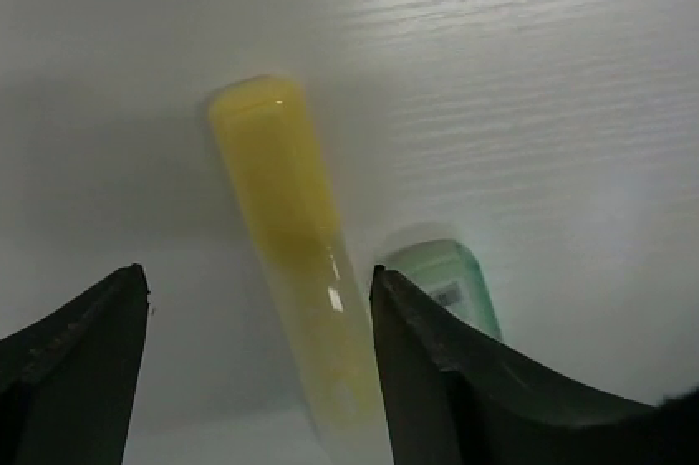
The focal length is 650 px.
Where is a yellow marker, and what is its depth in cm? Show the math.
Location: (289, 217)
Edge pixels: (265, 268), (343, 246)
Apparent size = sqrt((343 - 265)^2 + (268 - 246)^2) = 81 px
True size ≈ 2.2 cm
Depth = focal length * true size / apparent size = 650 * 2.2 / 81 = 17.7 cm
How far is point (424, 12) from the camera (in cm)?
16.1
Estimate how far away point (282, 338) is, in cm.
19.0
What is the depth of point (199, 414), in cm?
19.8
